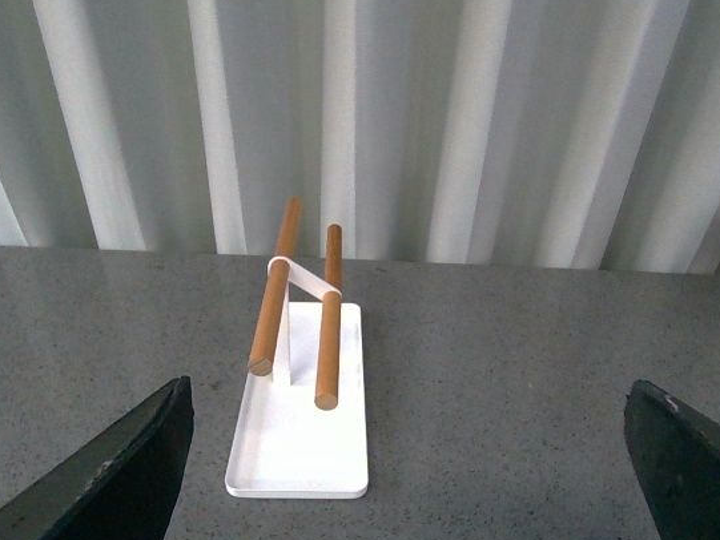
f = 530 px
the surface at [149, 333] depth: 553 millimetres
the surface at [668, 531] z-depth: 87 millimetres
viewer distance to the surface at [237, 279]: 655 millimetres
